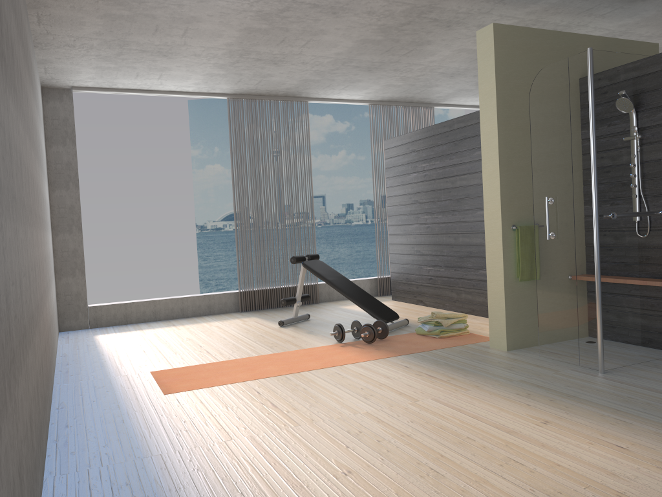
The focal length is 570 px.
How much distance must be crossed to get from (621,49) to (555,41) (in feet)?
2.50

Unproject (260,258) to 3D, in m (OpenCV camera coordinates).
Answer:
(-0.92, 0.13, 7.44)

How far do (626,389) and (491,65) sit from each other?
2.51 metres

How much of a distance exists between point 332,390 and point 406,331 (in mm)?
1996

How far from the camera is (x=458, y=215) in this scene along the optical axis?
630 centimetres

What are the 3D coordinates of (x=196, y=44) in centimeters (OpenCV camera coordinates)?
(-123, -187, 526)

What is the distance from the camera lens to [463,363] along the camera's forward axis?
4.15 metres

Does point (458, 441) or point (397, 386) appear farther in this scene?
point (397, 386)

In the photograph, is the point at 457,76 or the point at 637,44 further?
the point at 457,76

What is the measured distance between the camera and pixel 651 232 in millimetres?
3868

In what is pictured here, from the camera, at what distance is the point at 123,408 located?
11.5ft

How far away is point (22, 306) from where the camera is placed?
2.11 m

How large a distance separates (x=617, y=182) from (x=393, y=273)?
163 inches

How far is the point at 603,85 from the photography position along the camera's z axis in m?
3.66

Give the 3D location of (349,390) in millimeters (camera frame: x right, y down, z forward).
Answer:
(116, 897, 3623)

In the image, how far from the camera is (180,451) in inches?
109

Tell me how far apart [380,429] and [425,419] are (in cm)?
27

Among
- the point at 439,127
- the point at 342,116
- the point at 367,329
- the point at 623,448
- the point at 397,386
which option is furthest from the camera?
the point at 342,116

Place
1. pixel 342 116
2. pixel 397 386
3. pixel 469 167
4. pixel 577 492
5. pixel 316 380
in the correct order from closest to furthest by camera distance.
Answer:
1. pixel 577 492
2. pixel 397 386
3. pixel 316 380
4. pixel 469 167
5. pixel 342 116

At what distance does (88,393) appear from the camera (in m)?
3.89

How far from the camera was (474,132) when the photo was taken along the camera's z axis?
19.6 feet

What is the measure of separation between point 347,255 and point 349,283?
31114 millimetres

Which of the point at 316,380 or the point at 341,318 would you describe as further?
the point at 341,318
